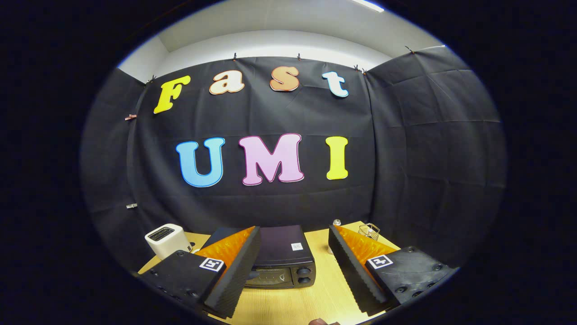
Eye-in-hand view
**Question:** Tell me the distance from the viewpoint to the black toaster oven seen at (284, 259). [m] Roughly is fine. Just the number.
**Answer:** 0.31

**Question:** Given point (333, 274) and point (219, 173), return the one closer to the camera.
**Answer:** point (333, 274)

**Question:** I'd like the distance from the camera to point (283, 104). [m] Roughly is fine. Just the number.
**Answer:** 0.86

**Question:** How far does point (385, 109) lie from the point of view of this shot? [m] Roughly is fine. Just the number.
**Answer:** 0.93

**Question:** So how far away from us is point (405, 242) in this picture? [m] Roughly is fine. Just the number.
**Answer:** 0.79

**Question:** Give the 3D distance separating point (385, 109) and the black toaster oven seen at (284, 259). [m] Roughly is fine. Just the number.
**Answer:** 1.27

**Question:** What depth would a depth sensor at the camera report for point (390, 173)? [m] Roughly is fine. Just the number.
**Answer:** 0.95

